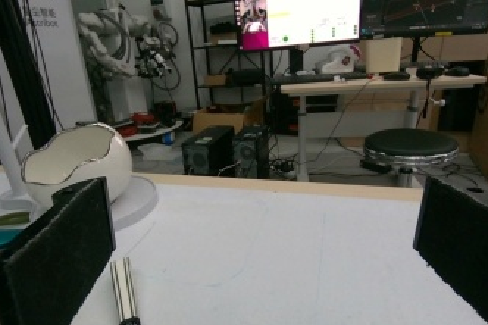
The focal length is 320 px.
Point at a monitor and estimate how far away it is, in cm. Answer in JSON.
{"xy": [280, 24], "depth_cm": 158.5}
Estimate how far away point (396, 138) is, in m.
1.246
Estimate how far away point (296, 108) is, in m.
2.790
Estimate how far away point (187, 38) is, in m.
3.223
